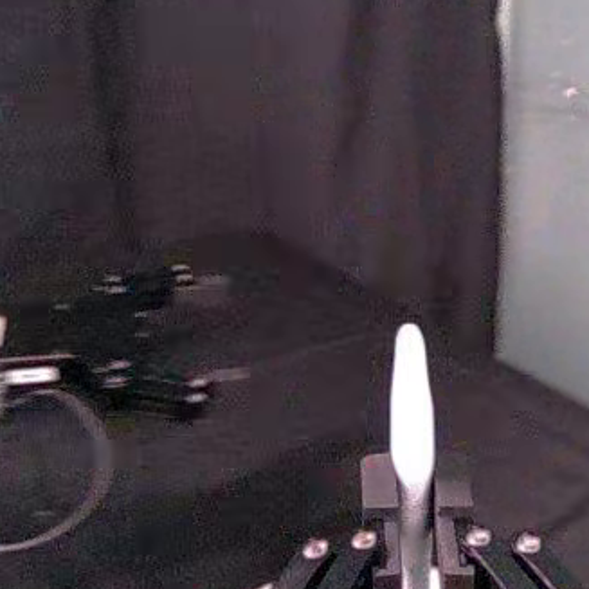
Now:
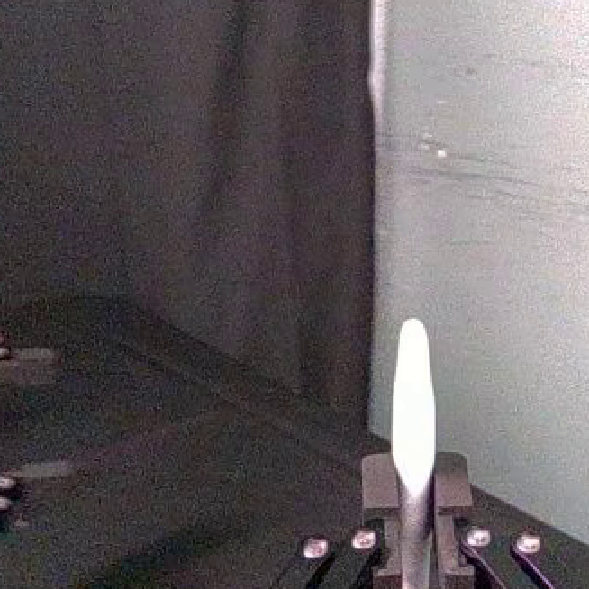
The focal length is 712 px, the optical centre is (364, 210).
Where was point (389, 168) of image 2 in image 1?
[517, 107]
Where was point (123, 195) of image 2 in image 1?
[267, 138]
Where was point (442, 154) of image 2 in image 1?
[570, 92]
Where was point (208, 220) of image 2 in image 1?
[344, 160]
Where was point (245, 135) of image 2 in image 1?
[378, 78]
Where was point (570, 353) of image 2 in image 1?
out of view
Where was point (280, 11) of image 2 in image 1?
out of view
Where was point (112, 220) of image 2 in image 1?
[258, 161]
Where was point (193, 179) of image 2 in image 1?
[330, 121]
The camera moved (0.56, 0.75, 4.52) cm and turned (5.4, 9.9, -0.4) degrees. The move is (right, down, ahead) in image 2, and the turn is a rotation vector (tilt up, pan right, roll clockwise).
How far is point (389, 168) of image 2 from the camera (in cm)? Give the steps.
Same point in image 1: (517, 107)
Lens distortion: small
Corrected for the turn = (517, 107) rotated by (-5.4, -9.9, 0.4) degrees = (391, 177)
Parallax in y = 177 - 168 = 9 px, too small to triangulate
Estimated depth: about 91.4 cm
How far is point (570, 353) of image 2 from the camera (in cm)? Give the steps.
Same point in image 1: out of view, so can't triangulate
Estimated depth: about 76.7 cm
